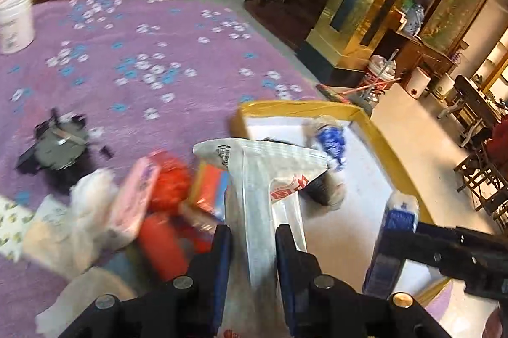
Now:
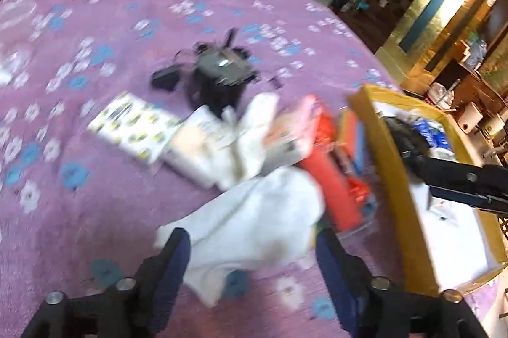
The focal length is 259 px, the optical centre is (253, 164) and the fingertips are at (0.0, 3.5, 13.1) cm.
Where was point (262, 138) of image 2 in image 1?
[90, 227]
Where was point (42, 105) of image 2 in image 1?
out of view
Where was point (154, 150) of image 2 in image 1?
[15, 251]
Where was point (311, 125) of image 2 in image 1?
[138, 200]
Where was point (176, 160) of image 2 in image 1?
[31, 259]
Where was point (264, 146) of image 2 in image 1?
[92, 236]
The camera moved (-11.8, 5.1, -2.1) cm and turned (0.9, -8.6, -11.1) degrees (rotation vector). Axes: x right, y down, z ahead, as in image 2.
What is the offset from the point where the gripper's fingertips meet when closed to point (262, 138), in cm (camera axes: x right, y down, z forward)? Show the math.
Same point in image 1: (90, 227)
Lens distortion: too large to triangulate
Depth by eye ≈ 21.0 cm
Right of the camera = (x - centre x) · depth / focal length = (262 - 253) · 21.0 / 259 = 0.7 cm
Down from the camera = (y - centre y) · depth / focal length = (138 - 164) · 21.0 / 259 = -2.1 cm
Offset = (right, down, depth) - fingertips = (0.7, -2.1, 21.0) - (0.0, 3.5, 13.1) = (0.7, -5.6, 7.9) cm
If I closed now, would that point be between the fingertips? no
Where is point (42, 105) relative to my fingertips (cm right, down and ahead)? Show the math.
Same point in image 1: out of view, so can't triangulate
Depth by eye ≈ 20.2 cm
Right of the camera ≈ -22.5 cm
Down from the camera ≈ -6.3 cm
Offset = (right, down, depth) - fingertips = (-22.5, -6.3, 20.2) - (0.0, 3.5, 13.1) = (-22.5, -9.8, 7.1) cm
If I closed now, would that point be between the fingertips? no
